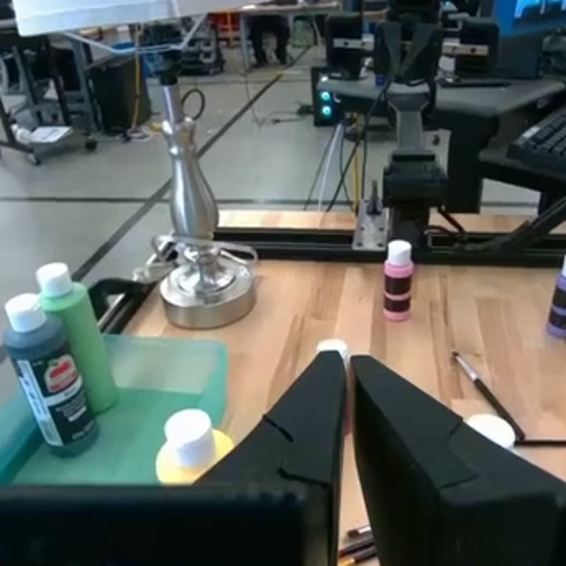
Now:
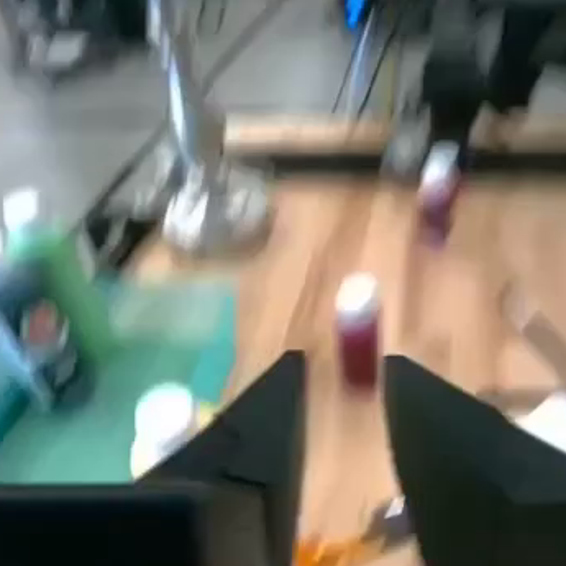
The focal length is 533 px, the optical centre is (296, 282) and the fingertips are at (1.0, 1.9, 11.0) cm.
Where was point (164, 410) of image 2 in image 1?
[185, 428]
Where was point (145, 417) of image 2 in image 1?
[168, 433]
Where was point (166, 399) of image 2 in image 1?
[190, 419]
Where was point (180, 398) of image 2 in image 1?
[202, 420]
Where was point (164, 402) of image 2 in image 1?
[189, 422]
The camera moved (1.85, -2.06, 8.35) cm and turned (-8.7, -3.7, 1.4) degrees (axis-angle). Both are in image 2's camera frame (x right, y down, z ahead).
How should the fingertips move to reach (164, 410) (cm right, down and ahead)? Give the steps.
Match in image 1: (185, 428)
Lens distortion: small
Corrected for the turn = (185, 428) rotated by (8.7, 3.7, -1.4) degrees = (226, 345)
Parallax in y = 345 - 410 = -65 px
Pixels from centre = 345 - 282 = 63 px
Depth = (focal length * move down - pixels from centre * move ahead) / parallax = (533 * (-2.06) - 63 * 8.35) / (-65) = (-1097.98 - 526.05) / (-65) = -1624.03 / (-65) = 25.0 cm
Right of the camera = (x - centre x) * depth / focal length = (164 - 296) * 25.0 / 533 = -6.2 cm
Down from the camera = (y - centre y) * depth / focal length = (410 - 282) * 25.0 / 533 = 6.0 cm
Offset = (right, down, depth) - fingertips = (-6.2, 6.0, 25.0) - (1.0, 1.9, 11.0) = (-7.2, 4.1, 14.0) cm
Between the fingers? no
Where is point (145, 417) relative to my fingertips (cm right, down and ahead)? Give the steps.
Match in image 1: (168, 433)
Lens distortion: small
Corrected for the turn = (168, 433) rotated by (8.7, 3.7, -1.4) degrees = (210, 350)
Parallax in y = 350 - 417 = -67 px
Pixels from centre = 350 - 282 = 68 px
Depth = (focal length * move down - pixels from centre * move ahead) / parallax = (533 * (-2.06) - 68 * 8.35) / (-67) = (-1097.98 - 567.8) / (-67) = -1665.78 / (-67) = 24.9 cm
Right of the camera = (x - centre x) * depth / focal length = (145 - 296) * 24.9 / 533 = -7.1 cm
Down from the camera = (y - centre y) * depth / focal length = (417 - 282) * 24.9 / 533 = 6.3 cm
Offset = (right, down, depth) - fingertips = (-7.1, 6.3, 24.9) - (1.0, 1.9, 11.0) = (-8.1, 4.4, 13.9) cm
Between the fingers? no
